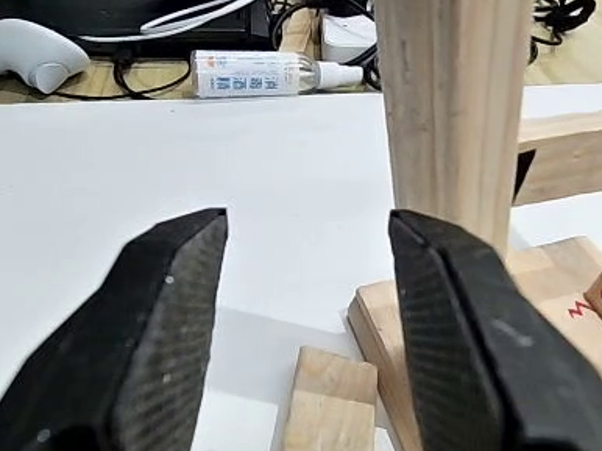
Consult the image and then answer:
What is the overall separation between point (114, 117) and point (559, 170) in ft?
0.978

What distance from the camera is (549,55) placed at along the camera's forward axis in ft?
1.449

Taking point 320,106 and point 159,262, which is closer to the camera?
point 159,262

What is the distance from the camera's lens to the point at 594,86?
1.293ft

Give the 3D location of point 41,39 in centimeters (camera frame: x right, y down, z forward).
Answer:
(-19.4, -13.9, 35.3)

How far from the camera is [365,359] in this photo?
0.724 feet

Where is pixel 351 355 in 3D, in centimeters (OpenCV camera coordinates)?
(2.4, 6.1, 22.4)

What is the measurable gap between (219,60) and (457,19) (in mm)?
298

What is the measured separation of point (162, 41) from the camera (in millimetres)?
398

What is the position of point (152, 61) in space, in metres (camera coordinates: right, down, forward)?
(-0.126, -0.140, 0.400)

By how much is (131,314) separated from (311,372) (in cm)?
14.5

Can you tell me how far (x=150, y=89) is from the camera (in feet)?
1.218

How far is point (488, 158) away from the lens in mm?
102

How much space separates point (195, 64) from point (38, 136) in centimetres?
11.9

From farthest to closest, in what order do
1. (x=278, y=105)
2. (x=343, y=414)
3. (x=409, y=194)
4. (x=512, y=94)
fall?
(x=278, y=105) > (x=343, y=414) > (x=409, y=194) > (x=512, y=94)

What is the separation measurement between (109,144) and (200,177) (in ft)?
0.231

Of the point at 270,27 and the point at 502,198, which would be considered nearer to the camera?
the point at 502,198

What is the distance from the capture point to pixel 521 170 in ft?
0.412

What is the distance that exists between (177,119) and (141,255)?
0.938ft

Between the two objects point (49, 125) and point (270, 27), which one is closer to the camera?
point (49, 125)

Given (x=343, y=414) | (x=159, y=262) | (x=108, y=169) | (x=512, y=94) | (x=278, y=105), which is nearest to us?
(x=159, y=262)

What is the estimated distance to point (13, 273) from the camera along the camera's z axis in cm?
24.9

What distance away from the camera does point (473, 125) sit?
0.095m
